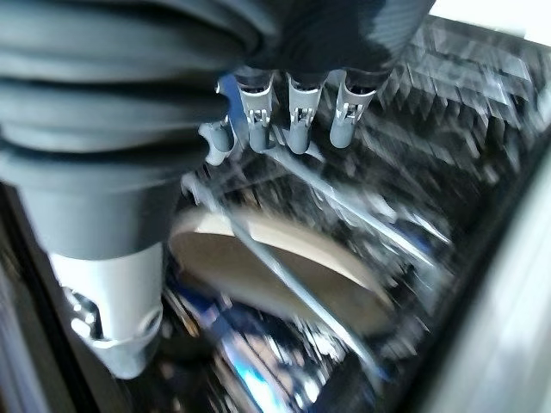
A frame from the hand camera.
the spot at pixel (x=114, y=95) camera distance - 1.8 inches
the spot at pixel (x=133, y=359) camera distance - 4.0 inches
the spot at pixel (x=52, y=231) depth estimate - 2.4 inches
